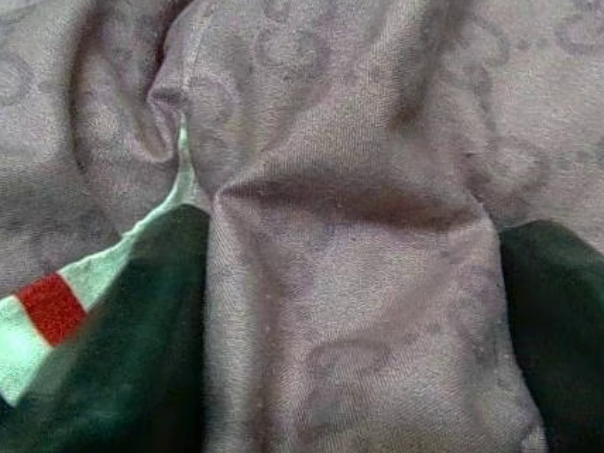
- What's the distance between point (294, 419) and point (354, 171) (cm)? Digits only.
= 3.7
- Straight-line distance, point (401, 346) to point (597, 284) (cm)? Digits only.
= 2.6
- Say whether point (294, 419) sits closer to the lens than point (553, 165) does. True or false?
= True.
